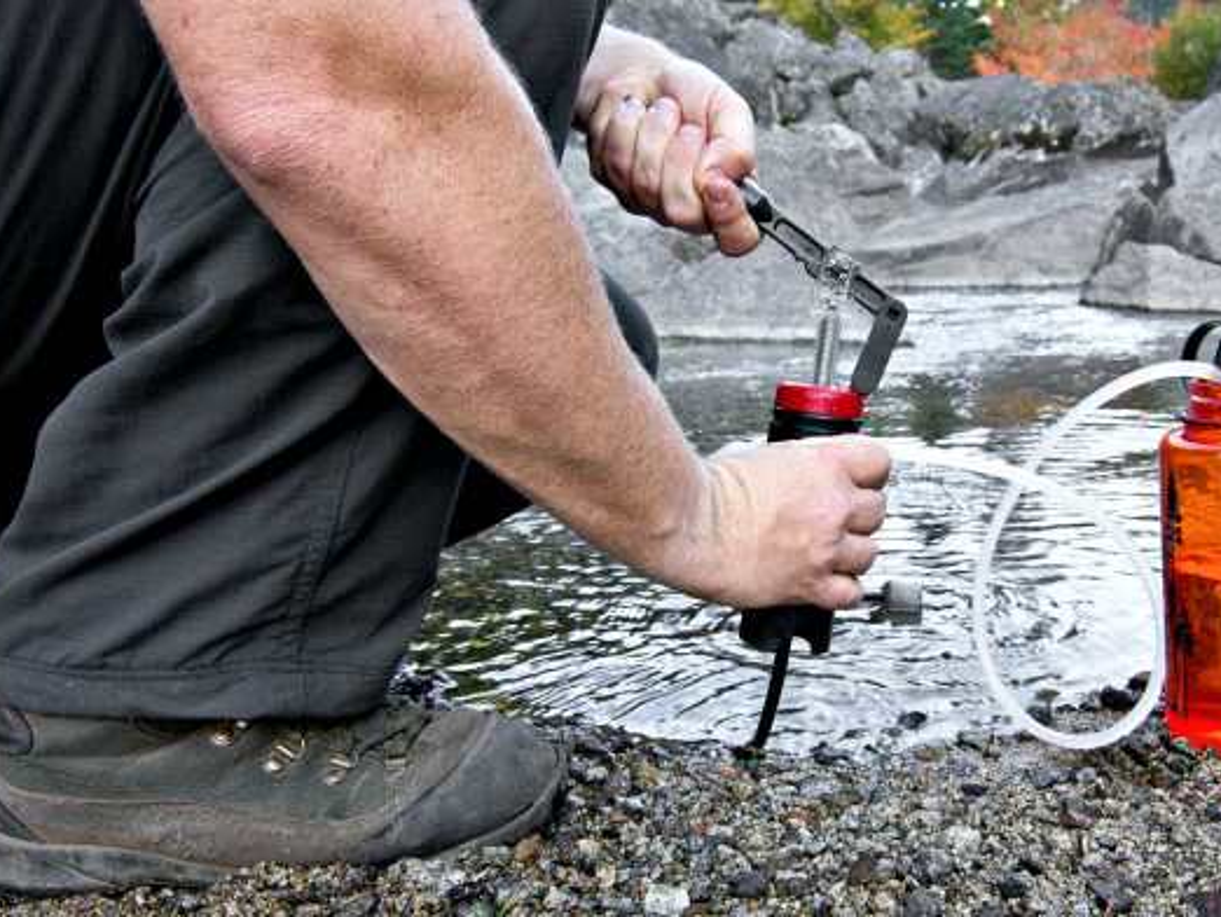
The z-distance from the camera to the clear plastic tubing is 113 centimeters.
The surface at (10, 134) has a depth from the camera of 94 centimeters.
The surface at (377, 22) has a depth from the camera of 82 centimeters.
Looking through the camera, the surface at (10, 761) is about 95 centimeters away.
The distance from the camera to the surface at (228, 471) is 93 centimeters.
